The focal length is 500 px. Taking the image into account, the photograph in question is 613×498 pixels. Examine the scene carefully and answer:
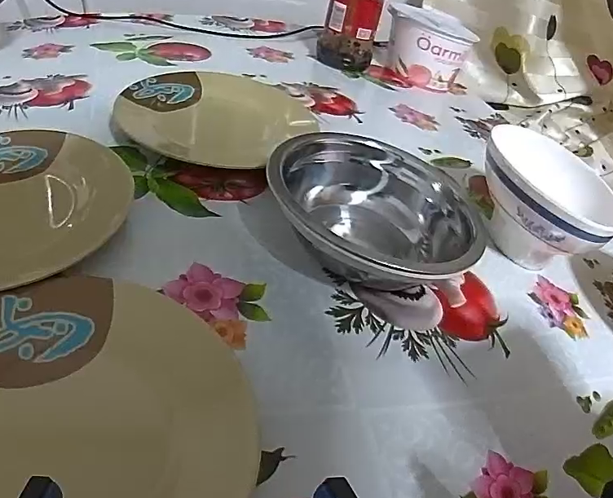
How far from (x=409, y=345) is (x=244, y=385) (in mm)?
99

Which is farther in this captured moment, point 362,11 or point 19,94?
point 362,11

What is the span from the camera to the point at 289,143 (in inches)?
11.65

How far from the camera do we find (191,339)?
20.4 cm

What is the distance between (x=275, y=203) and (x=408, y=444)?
6.62 inches

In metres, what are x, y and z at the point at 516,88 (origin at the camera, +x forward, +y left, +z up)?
(0.722, -0.340, 0.264)

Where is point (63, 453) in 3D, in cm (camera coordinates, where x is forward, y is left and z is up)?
(15.8, 8.8, -7.4)

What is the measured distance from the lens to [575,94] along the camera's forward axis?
2.286ft

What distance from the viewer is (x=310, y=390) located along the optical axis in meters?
0.215

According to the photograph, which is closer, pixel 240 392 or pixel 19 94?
pixel 240 392

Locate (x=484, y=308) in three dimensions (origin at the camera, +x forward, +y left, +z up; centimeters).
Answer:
(29.5, -11.1, -3.1)

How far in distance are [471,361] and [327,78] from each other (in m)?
0.363

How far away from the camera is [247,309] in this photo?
241 millimetres

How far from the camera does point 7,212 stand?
244mm

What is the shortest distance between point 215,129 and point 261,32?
0.319m

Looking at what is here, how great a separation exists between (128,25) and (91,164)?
1.205ft

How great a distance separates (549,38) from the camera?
683mm

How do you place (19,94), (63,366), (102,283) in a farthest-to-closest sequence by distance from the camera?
(19,94), (102,283), (63,366)

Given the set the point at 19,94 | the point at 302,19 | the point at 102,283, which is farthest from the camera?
the point at 302,19

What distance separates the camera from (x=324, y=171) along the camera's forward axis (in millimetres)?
310

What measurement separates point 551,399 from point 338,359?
0.133 m

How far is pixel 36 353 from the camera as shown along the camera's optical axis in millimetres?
185

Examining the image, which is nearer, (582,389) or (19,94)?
(582,389)
